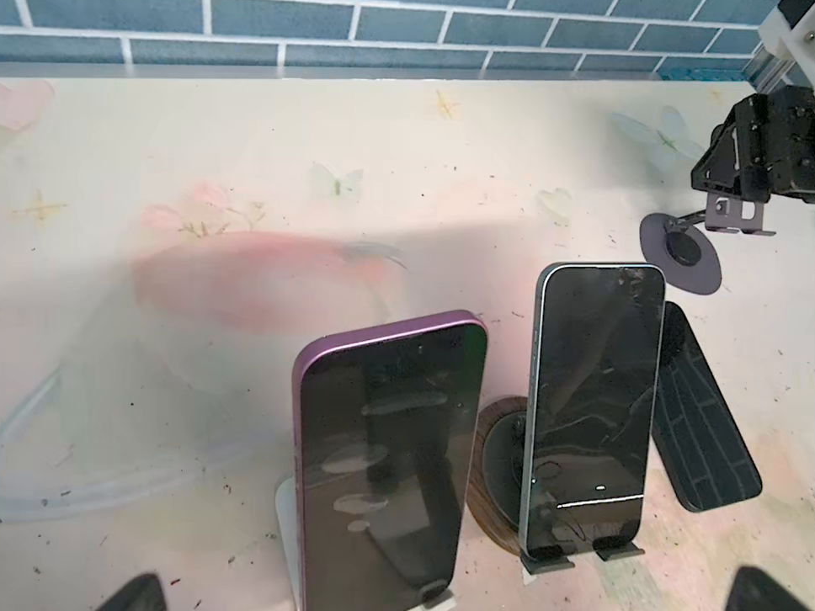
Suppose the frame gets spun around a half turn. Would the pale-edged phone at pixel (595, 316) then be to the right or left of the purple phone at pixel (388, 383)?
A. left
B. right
A
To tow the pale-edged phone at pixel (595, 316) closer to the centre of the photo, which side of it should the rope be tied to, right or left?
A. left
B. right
A
